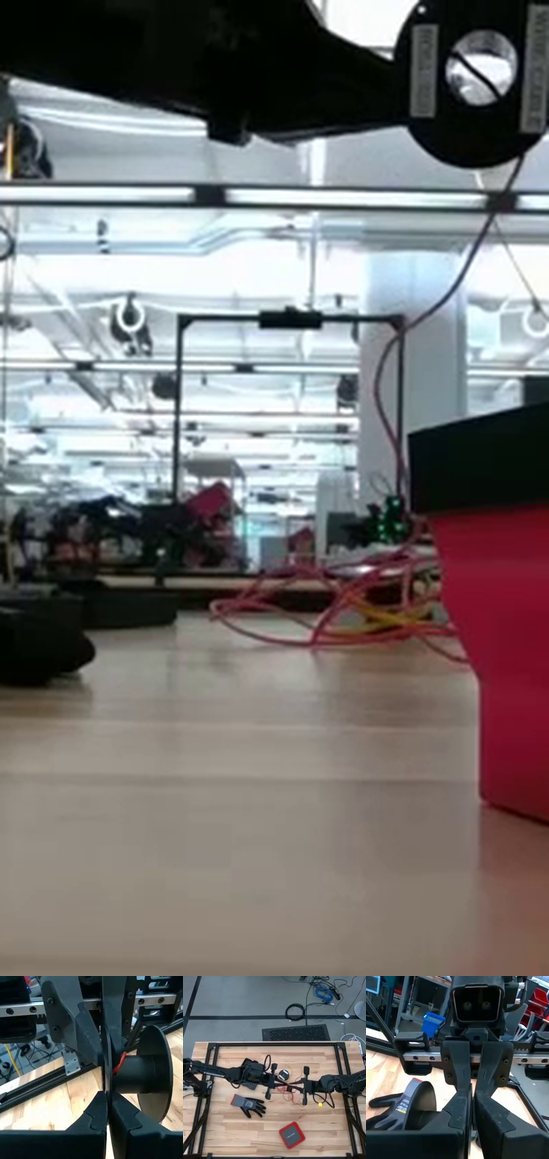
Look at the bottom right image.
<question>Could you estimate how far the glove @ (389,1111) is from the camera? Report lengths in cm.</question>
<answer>Close to 37.2 cm.</answer>
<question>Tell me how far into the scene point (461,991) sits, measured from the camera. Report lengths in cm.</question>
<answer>15.4 cm or so.</answer>
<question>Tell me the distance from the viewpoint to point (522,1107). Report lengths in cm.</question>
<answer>Somewhere near 61.6 cm.</answer>
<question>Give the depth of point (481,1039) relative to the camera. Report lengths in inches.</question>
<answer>7.0 in from the camera.</answer>
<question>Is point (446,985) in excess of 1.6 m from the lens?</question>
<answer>yes</answer>
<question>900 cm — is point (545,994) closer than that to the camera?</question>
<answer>yes</answer>
